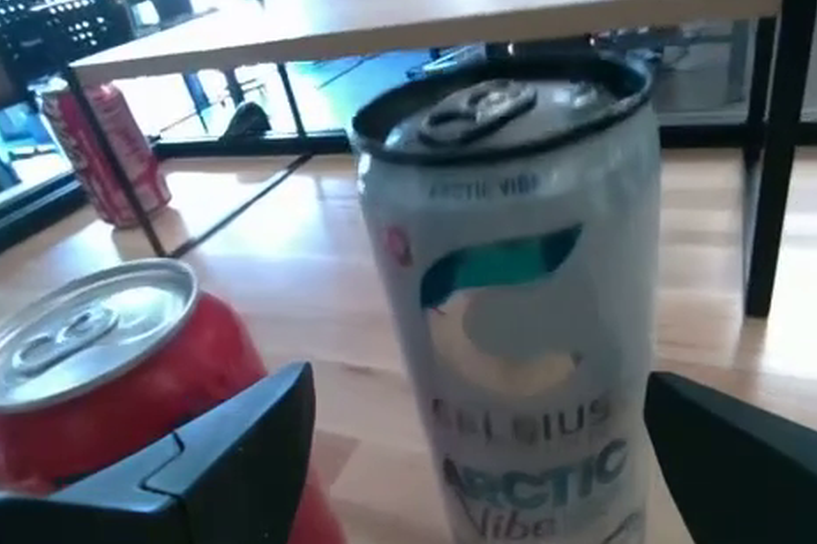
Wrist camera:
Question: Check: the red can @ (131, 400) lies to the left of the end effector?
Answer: Yes

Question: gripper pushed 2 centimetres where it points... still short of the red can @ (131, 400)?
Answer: No

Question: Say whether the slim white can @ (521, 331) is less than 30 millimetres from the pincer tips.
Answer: Yes

